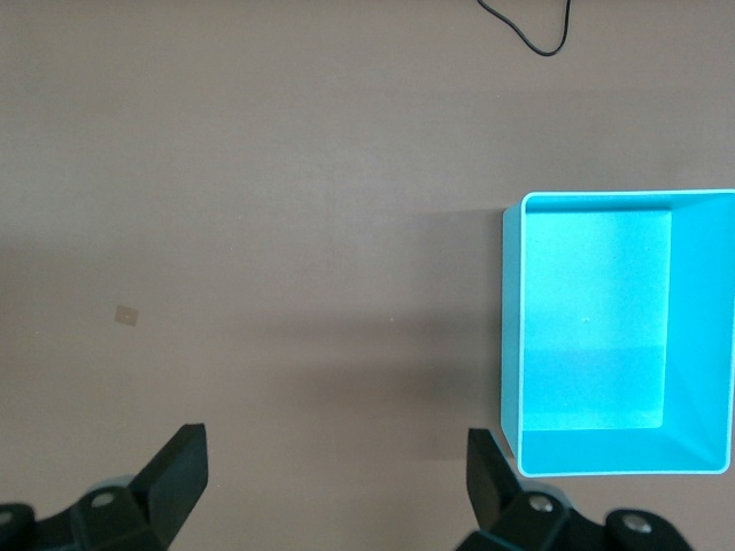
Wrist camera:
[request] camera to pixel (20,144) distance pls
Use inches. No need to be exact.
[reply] 23 in
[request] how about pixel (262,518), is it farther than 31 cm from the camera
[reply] Yep
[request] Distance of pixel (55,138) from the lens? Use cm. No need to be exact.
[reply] 57 cm
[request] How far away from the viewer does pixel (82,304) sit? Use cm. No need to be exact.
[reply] 59 cm
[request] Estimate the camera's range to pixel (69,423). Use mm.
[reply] 598 mm
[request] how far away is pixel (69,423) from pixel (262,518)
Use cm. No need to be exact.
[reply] 29 cm
